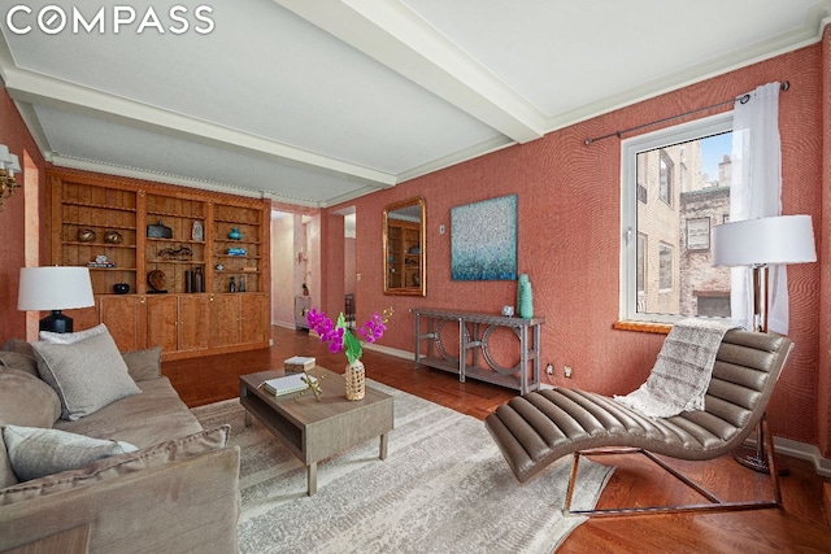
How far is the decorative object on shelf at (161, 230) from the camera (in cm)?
484.0
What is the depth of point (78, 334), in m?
1.93
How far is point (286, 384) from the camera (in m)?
2.13
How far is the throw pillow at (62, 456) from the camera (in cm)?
89.7
